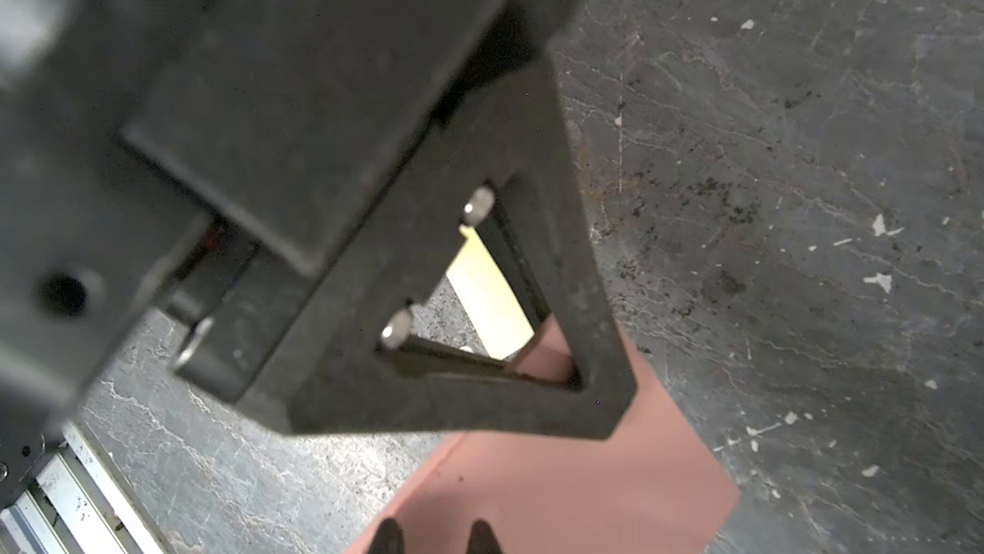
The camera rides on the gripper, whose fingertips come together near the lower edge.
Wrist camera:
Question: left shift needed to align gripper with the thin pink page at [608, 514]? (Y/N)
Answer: N

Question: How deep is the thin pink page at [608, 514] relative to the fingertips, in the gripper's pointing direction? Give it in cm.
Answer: Estimated 1.4 centimeters.

